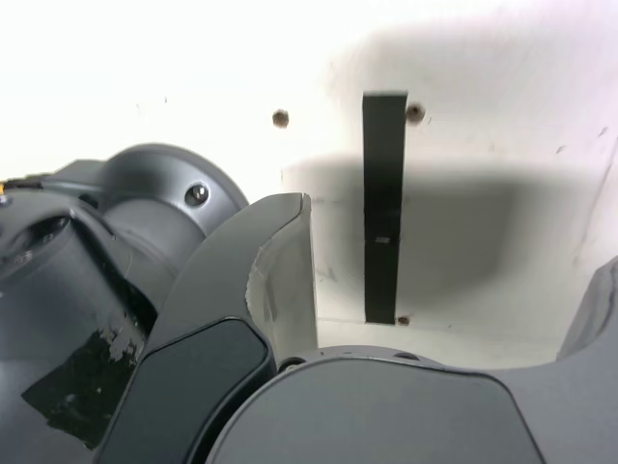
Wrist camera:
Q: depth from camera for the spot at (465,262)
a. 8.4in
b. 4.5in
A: a. 8.4in
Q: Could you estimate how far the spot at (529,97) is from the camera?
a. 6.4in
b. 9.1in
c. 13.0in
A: a. 6.4in
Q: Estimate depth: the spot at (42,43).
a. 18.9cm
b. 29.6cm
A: a. 18.9cm
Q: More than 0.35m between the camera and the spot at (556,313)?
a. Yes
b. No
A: b. No
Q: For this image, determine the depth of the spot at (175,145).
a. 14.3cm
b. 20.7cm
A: b. 20.7cm
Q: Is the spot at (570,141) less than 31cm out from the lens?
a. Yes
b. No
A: a. Yes
